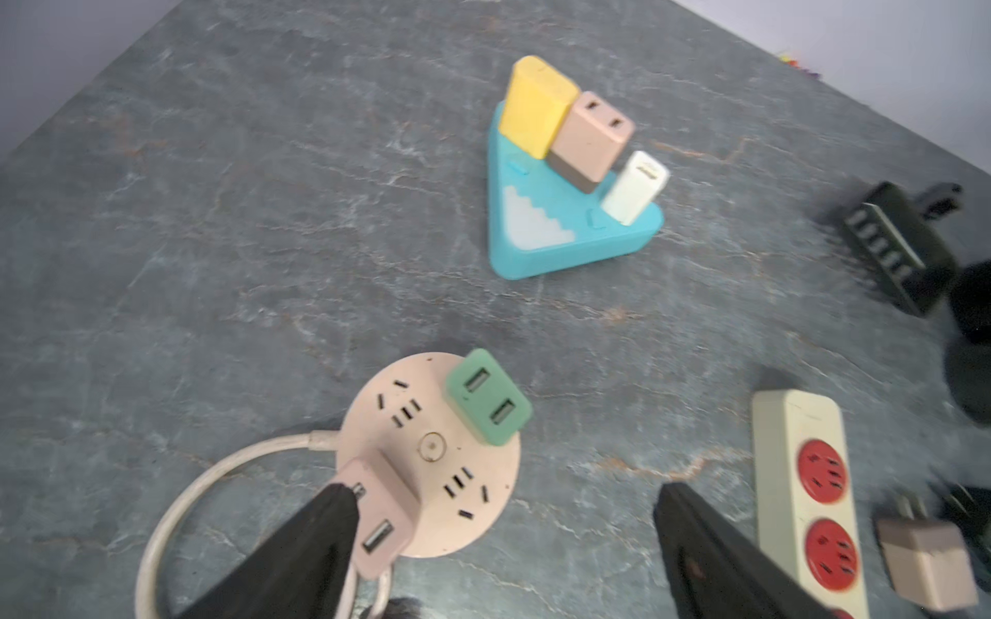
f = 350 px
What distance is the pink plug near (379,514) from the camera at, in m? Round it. about 0.14 m
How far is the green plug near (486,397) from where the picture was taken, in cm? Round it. about 16 cm
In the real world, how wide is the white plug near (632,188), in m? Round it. about 0.03 m
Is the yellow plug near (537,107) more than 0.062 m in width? no
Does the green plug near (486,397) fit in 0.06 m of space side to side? yes
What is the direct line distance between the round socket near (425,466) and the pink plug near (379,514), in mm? about 50 mm
